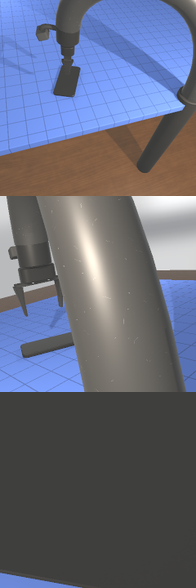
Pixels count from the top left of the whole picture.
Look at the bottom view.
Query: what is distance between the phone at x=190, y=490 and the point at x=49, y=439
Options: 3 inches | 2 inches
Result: 2 inches
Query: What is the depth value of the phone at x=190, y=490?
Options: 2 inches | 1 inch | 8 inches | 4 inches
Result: 8 inches
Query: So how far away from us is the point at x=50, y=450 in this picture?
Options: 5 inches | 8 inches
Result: 8 inches
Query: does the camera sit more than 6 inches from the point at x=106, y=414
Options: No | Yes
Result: Yes
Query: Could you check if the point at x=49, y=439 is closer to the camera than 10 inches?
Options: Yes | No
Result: Yes
